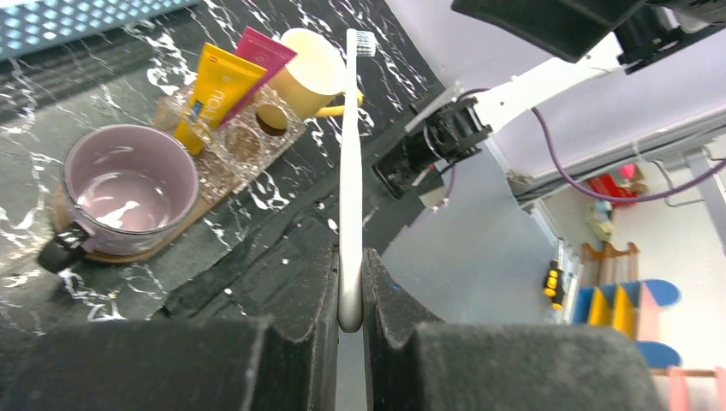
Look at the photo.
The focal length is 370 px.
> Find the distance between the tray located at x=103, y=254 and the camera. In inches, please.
About 12.3 inches.
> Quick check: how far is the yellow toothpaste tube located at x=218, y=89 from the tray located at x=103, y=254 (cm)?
About 17.1 centimeters.
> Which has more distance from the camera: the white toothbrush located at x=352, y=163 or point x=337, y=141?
Point x=337, y=141.
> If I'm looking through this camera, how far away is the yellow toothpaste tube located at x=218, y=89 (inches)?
About 11.8 inches.
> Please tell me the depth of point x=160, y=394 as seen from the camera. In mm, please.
About 30 millimeters.
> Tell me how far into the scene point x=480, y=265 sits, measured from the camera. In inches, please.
About 27.4 inches.
